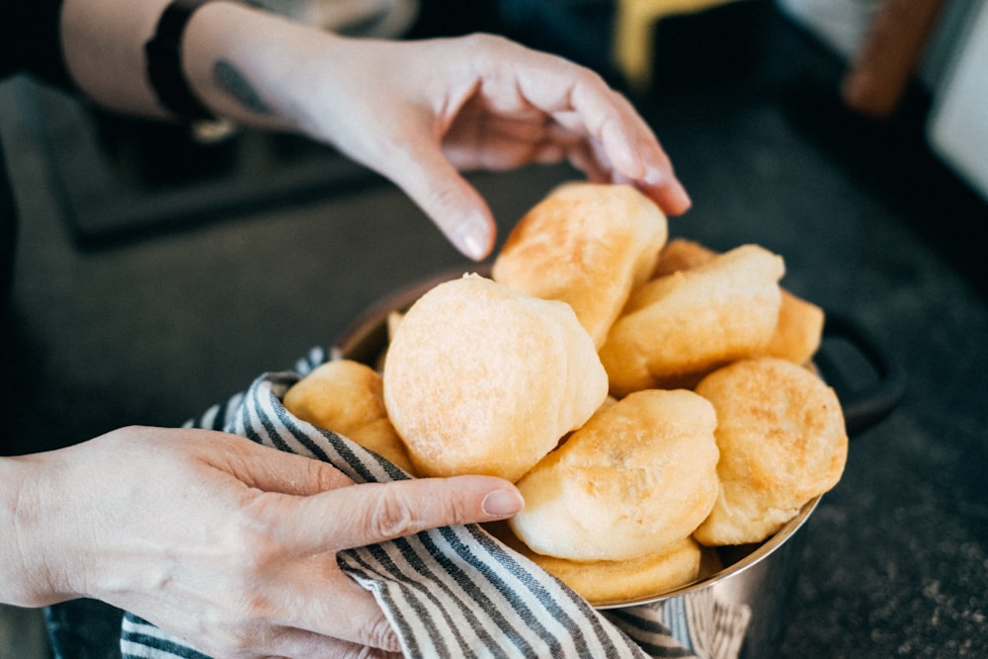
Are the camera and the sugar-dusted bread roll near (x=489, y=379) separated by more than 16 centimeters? yes
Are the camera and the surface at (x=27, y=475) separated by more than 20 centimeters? yes
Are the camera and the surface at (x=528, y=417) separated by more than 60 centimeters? no
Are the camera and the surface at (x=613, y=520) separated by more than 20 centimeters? yes
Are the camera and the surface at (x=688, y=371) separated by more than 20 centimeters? yes
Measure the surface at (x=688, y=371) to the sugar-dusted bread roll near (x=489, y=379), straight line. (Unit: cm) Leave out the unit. 9.2
